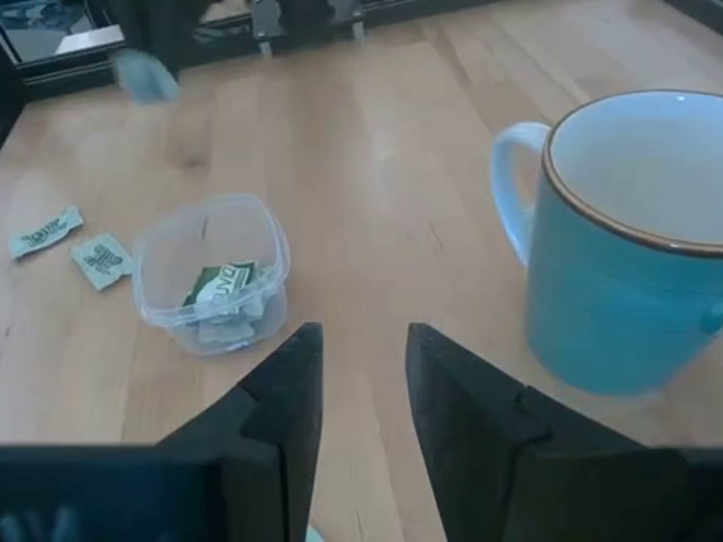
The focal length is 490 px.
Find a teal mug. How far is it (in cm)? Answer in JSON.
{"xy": [660, 234], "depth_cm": 15.7}
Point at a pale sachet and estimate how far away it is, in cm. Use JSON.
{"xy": [38, 240], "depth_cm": 39.2}
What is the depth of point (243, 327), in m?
0.271
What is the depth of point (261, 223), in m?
0.311
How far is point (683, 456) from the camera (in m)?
0.036
